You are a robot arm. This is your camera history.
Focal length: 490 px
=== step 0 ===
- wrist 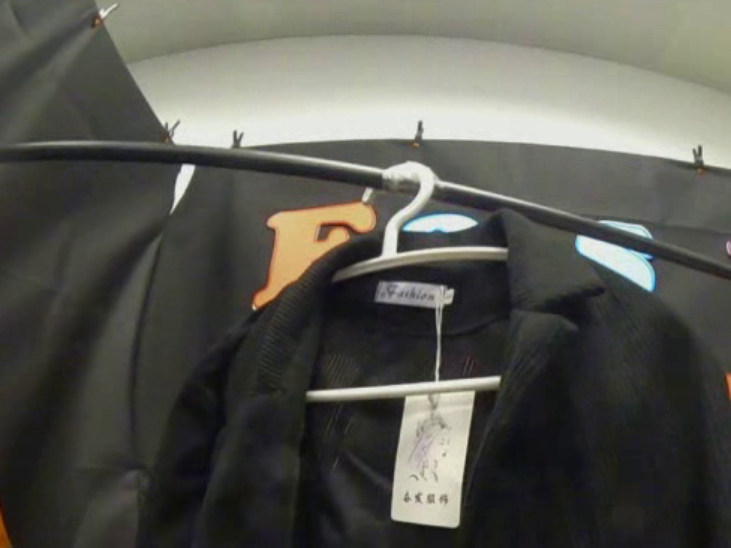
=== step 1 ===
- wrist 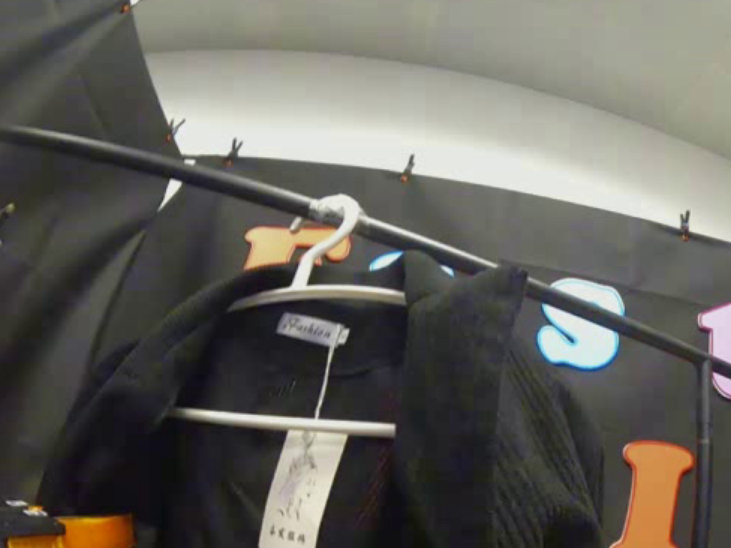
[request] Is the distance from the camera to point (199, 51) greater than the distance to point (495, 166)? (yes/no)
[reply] Yes.
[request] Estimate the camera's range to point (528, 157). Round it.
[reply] 86 inches or so.
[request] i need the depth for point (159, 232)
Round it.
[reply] Roughly 51 inches.
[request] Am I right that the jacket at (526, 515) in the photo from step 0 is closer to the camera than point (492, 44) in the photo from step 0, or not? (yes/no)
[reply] Yes.
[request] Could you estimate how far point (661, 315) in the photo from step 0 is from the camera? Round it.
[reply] 8 inches, roughly.
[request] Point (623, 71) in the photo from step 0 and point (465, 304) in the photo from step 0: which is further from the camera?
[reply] Probably point (623, 71) in the photo from step 0.
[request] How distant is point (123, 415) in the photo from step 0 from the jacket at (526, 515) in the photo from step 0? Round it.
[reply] They're about 44 inches apart.
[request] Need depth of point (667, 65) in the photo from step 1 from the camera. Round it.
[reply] Its depth is about 77 inches.
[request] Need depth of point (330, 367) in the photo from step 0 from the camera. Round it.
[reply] Its depth is about 13 inches.
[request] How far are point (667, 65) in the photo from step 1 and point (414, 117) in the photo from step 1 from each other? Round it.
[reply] I'd say 53 inches.
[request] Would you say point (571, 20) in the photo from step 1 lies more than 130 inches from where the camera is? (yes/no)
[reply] No.
